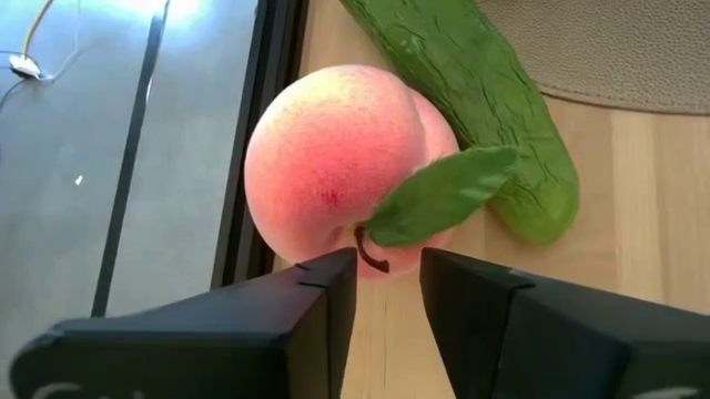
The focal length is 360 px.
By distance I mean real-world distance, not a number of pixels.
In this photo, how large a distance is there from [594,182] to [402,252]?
8.8 cm

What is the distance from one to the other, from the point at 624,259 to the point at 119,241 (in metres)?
1.55

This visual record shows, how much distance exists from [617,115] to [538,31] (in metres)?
0.05

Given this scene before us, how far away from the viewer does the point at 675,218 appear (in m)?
0.13

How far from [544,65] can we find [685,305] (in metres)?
0.11

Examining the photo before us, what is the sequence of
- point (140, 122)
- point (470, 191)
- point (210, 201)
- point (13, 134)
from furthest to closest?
point (13, 134) > point (140, 122) > point (210, 201) > point (470, 191)

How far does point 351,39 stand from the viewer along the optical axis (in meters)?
0.19

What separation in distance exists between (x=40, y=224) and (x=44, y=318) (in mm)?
405

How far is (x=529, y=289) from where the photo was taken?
0.06 meters

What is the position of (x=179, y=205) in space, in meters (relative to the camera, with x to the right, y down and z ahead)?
(-0.630, 0.006, 1.261)

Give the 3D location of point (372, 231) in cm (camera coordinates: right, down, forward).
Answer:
(0.4, 0.8, 11.2)

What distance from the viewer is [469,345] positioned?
0.08m

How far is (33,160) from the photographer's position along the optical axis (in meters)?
1.62

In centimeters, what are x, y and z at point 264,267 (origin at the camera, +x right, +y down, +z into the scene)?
(-4.6, 3.1, 17.6)

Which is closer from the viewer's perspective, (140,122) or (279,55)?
(279,55)

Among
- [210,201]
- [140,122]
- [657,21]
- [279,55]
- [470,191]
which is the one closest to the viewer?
[470,191]

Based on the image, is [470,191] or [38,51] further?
[38,51]

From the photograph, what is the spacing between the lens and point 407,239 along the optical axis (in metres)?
0.11

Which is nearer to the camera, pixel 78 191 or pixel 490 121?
pixel 490 121

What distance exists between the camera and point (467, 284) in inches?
3.13

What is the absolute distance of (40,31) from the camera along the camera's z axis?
1827 mm

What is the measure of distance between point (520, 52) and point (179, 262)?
1.27 metres

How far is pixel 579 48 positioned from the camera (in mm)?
155
